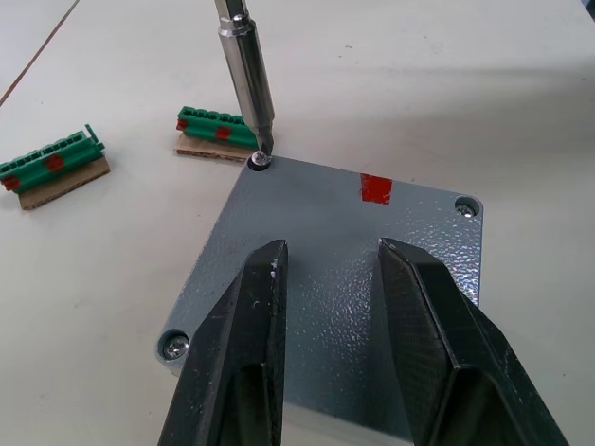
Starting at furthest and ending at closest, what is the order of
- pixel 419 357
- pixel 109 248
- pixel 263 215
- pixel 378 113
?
pixel 378 113 > pixel 109 248 > pixel 263 215 > pixel 419 357

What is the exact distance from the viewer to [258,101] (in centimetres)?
10.3

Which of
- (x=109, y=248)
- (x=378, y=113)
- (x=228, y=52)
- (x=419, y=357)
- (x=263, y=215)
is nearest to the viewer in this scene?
(x=419, y=357)

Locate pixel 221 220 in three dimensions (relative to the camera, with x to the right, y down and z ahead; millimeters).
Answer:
(-23, -1, 113)

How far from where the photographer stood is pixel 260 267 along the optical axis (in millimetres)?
80

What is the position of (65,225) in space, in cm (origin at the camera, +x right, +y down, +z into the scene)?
(-11.2, 0.1, 17.9)

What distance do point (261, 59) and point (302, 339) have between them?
72mm

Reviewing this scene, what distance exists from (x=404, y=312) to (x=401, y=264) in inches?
0.41

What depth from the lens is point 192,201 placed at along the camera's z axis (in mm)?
187

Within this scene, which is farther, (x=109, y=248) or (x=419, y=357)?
(x=109, y=248)

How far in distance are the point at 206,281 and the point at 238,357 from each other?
45mm

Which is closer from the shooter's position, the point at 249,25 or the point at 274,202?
the point at 249,25

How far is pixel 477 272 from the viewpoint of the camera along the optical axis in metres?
0.102

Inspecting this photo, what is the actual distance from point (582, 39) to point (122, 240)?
33.8 centimetres

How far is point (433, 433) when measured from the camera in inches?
2.54

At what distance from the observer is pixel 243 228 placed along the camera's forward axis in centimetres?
11.1

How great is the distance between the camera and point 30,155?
0.593ft

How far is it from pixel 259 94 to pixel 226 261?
47 mm

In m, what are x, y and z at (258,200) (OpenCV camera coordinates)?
(-0.012, -0.007, 0.116)

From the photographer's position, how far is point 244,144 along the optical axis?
19.6 centimetres

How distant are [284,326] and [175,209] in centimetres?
11.7

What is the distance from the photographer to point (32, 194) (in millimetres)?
185

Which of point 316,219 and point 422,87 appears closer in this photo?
point 316,219
